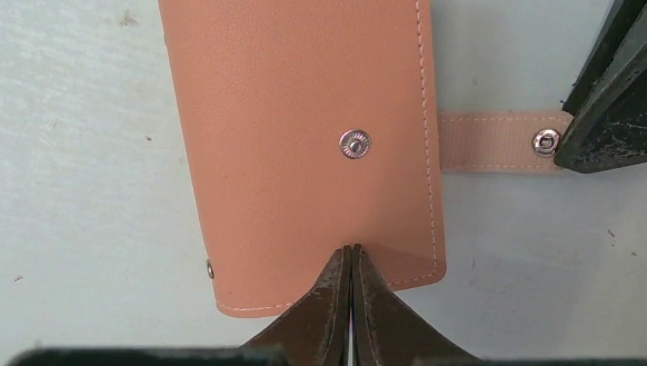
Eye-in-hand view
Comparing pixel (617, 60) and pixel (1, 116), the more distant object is pixel (1, 116).
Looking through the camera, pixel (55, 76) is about 15.2 cm away.
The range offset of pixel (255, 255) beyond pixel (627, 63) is 2.4 cm.
